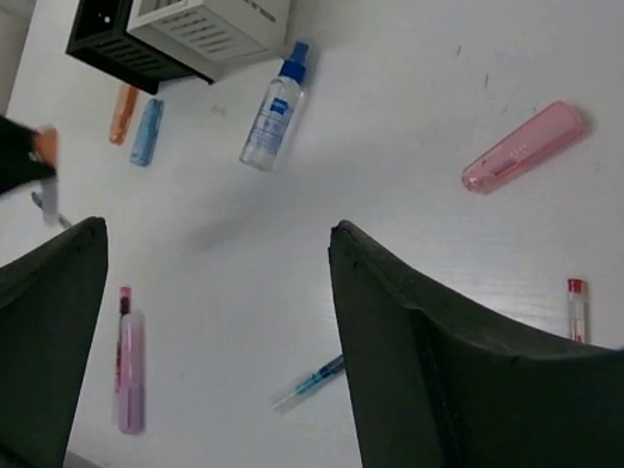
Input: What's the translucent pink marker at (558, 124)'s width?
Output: 0.03 m
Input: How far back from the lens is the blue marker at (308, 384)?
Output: 0.43 m
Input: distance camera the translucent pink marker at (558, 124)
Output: 0.36 m
